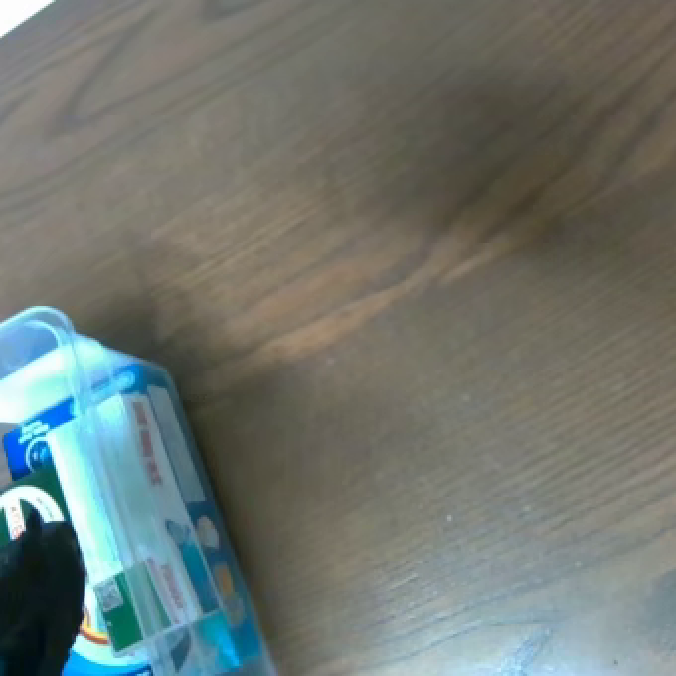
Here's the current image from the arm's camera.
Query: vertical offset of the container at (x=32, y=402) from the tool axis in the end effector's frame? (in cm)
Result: down 9.7
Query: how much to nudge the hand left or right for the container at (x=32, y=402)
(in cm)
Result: left 19.4
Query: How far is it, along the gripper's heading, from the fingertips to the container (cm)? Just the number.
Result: 22.0
